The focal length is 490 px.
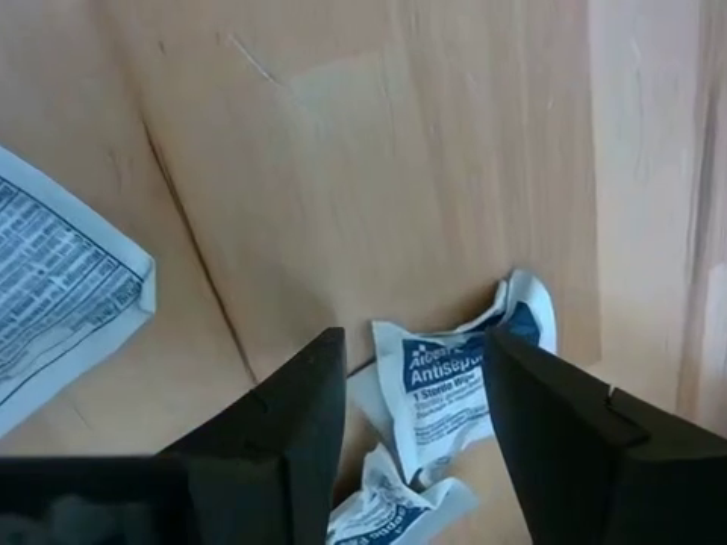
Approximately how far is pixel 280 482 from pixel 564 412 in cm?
4.1

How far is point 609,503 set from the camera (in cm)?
6.0

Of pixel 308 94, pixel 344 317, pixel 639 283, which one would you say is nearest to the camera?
pixel 308 94

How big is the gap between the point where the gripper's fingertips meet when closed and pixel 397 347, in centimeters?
1.1

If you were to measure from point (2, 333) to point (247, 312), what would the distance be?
0.041m

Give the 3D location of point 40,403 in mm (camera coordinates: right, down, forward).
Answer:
(-60, 24, 92)

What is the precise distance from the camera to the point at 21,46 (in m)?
0.074

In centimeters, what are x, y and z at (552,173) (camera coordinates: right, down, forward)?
(4.5, -2.4, 11.6)

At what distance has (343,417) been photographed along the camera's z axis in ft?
0.317

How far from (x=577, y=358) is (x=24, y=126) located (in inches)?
5.63

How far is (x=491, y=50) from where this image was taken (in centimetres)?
9.9

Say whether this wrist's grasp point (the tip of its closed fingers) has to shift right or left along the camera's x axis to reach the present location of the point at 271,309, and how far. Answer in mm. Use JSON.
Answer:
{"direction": "left", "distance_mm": 34}

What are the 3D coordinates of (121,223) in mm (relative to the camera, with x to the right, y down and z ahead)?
(-43, -9, 88)

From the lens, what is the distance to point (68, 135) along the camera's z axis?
0.081m

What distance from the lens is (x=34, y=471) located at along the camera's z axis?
35 mm

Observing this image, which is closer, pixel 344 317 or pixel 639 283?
pixel 344 317

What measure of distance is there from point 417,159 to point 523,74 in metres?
0.030

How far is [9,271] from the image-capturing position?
8.2 centimetres

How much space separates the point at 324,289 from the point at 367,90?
42mm

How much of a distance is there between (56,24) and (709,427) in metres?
0.235

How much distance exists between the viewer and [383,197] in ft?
0.341

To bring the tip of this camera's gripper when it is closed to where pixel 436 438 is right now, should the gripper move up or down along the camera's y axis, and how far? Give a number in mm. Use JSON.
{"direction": "down", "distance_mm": 26}

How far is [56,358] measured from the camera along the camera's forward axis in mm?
90

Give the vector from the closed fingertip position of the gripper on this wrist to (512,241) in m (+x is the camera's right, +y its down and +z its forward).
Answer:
(0.022, -0.025, 0.011)

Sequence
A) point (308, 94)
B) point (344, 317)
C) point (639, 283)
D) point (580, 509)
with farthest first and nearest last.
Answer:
point (639, 283)
point (344, 317)
point (308, 94)
point (580, 509)

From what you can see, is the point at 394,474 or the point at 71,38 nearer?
the point at 71,38

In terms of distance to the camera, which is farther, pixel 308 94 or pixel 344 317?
pixel 344 317
